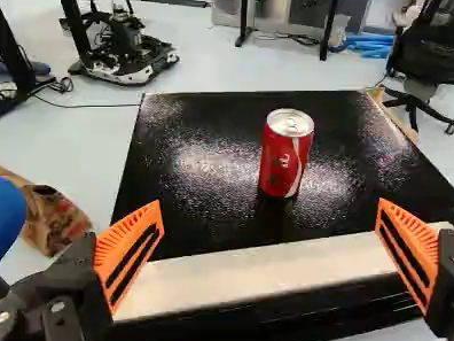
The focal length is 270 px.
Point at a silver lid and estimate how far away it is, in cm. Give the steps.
Position in the image: (287, 122)
Opposite edges: (267, 120), (314, 124)
Span in pixels = √((314 - 267)² + (124 - 120)²) = 47 px
Real span ≈ 5.4 cm
Depth = focal length · real span / span in pixels = 270 · 5.4 / 47 = 31.0 cm
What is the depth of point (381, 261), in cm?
30.2
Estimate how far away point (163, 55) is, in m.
2.151
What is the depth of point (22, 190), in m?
0.929
